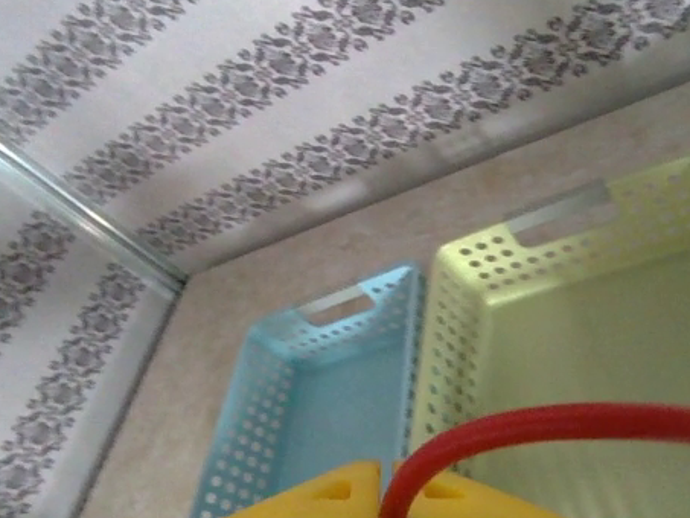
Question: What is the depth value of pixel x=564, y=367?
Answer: The camera is 439 millimeters from pixel x=564, y=367.

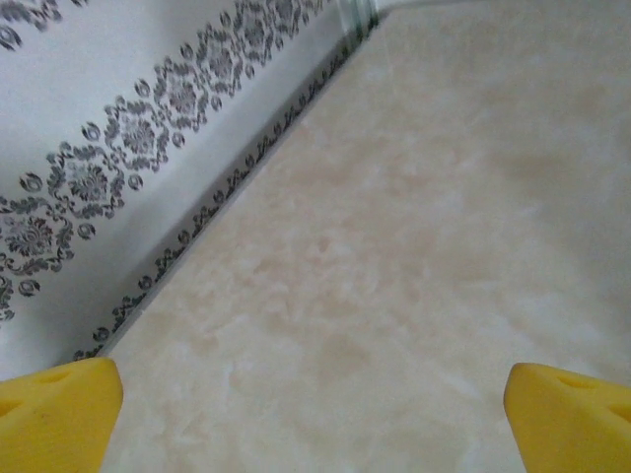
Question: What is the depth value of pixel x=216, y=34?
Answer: The camera is 378 millimeters from pixel x=216, y=34.

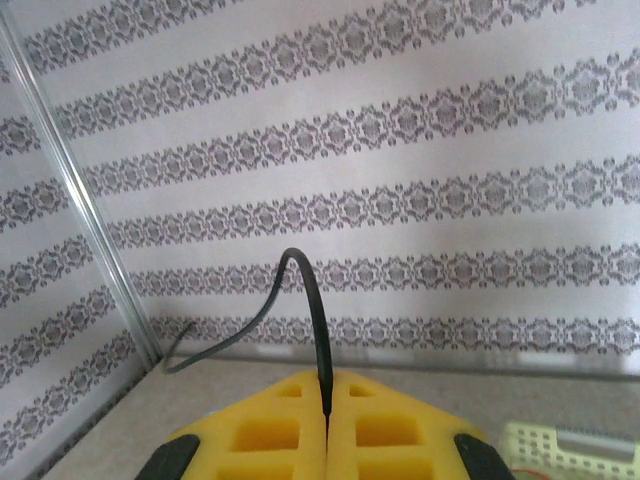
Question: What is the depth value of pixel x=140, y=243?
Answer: The camera is 924 millimeters from pixel x=140, y=243.

